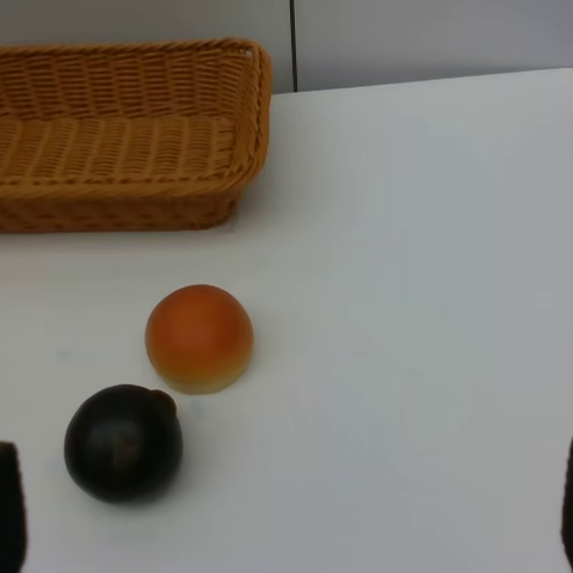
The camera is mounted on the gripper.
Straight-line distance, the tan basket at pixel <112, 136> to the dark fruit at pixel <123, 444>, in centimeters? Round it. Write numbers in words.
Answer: Thirty-six centimetres
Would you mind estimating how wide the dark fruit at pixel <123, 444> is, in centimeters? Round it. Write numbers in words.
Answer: Six centimetres
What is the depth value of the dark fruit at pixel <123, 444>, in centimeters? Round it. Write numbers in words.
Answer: Thirty-seven centimetres
